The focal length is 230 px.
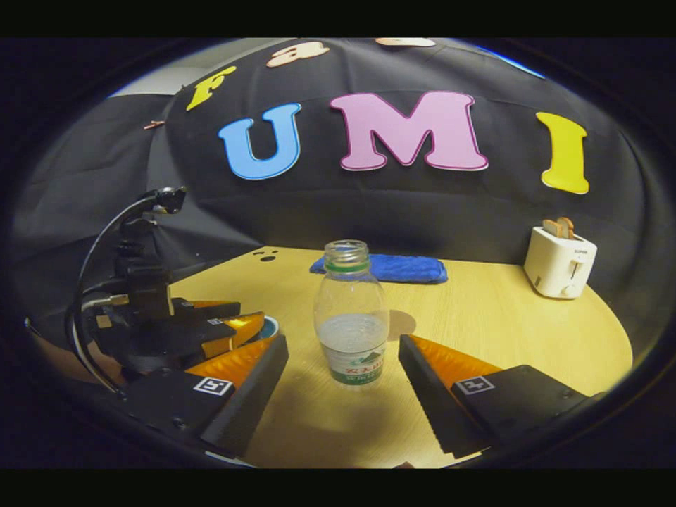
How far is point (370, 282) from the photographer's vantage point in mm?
195

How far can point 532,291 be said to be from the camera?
41.6 cm

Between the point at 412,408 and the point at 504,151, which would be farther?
the point at 504,151

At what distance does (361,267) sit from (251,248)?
794 mm

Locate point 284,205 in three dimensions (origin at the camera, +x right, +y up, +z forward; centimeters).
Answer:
(-18.8, 19.7, 79.0)

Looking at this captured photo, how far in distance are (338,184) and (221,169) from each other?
46.6 centimetres

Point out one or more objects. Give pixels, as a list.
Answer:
- clear plastic water bottle (351, 317)

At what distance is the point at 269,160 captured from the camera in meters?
0.730

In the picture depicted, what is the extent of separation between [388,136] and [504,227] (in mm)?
445

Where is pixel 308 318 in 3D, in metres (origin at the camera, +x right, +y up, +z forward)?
(-0.056, -0.139, 0.424)

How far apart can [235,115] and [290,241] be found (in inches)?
24.40

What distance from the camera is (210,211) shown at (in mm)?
825

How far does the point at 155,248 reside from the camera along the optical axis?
33.34 inches

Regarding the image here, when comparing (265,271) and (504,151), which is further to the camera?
(265,271)

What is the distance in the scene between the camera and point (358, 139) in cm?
60.7

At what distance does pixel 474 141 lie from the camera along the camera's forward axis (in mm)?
481

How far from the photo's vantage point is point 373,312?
0.191 metres

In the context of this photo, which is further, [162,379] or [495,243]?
[495,243]
